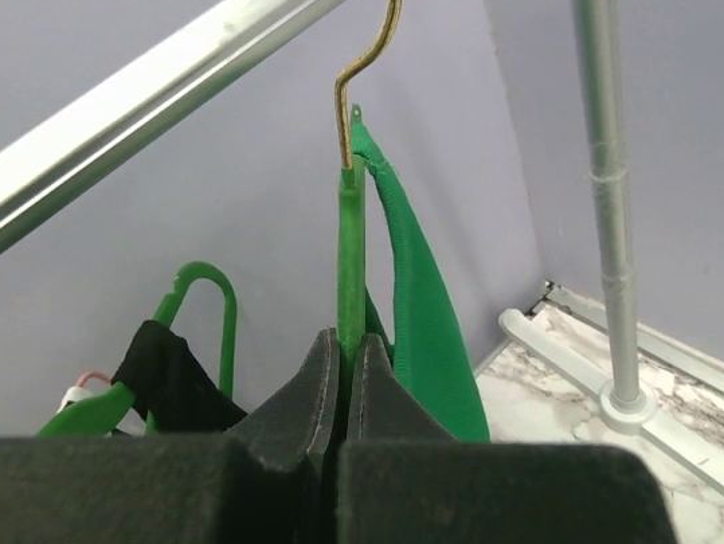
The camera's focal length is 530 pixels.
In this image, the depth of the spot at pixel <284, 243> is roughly 45.7 centimeters.
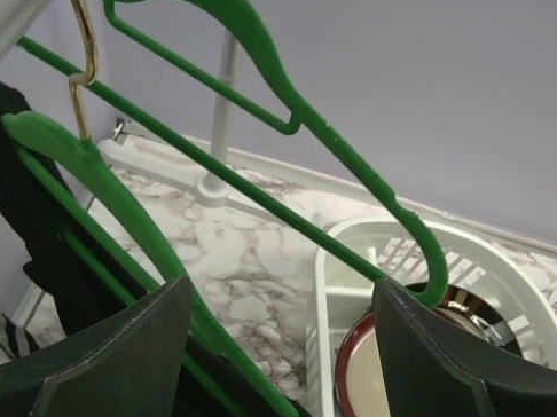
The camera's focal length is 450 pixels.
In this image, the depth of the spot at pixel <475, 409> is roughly 6.1 centimeters.
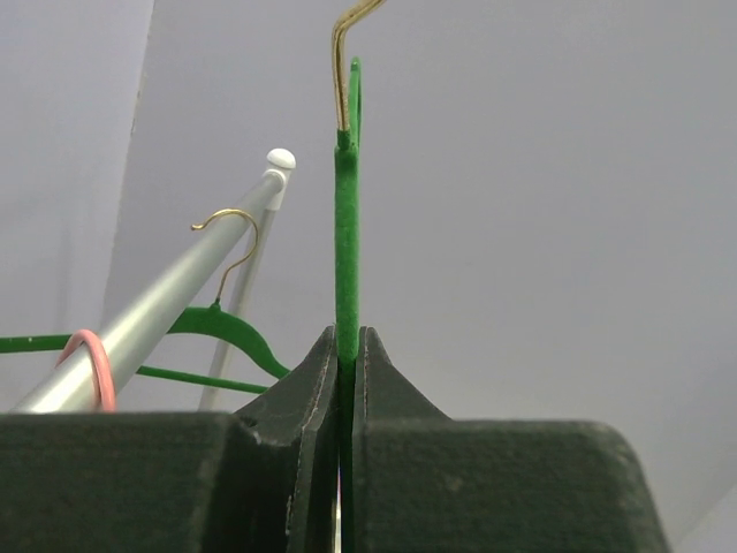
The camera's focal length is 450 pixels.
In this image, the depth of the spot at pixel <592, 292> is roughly 71.1 centimeters.
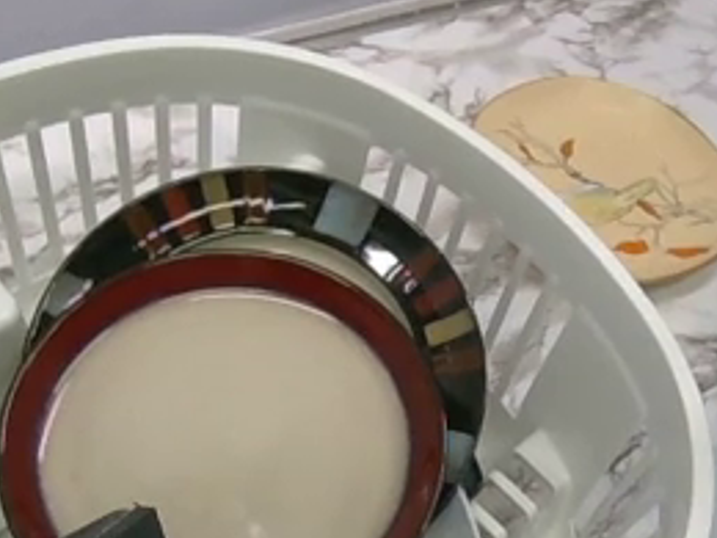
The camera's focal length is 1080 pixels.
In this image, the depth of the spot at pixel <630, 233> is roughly 75.5 centimeters.
